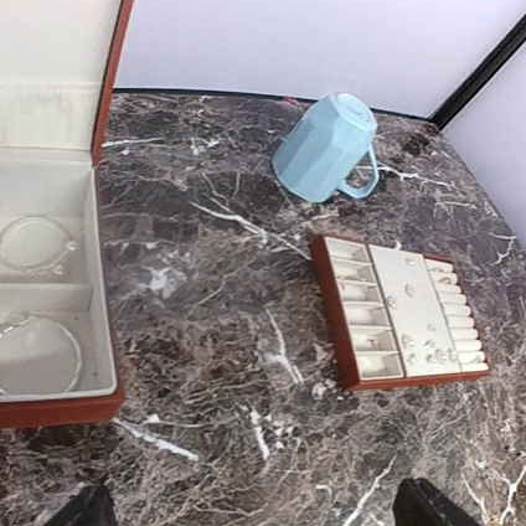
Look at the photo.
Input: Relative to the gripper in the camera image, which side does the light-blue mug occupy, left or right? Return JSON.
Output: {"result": "right"}
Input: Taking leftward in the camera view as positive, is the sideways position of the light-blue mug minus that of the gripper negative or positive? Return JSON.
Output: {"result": "negative"}
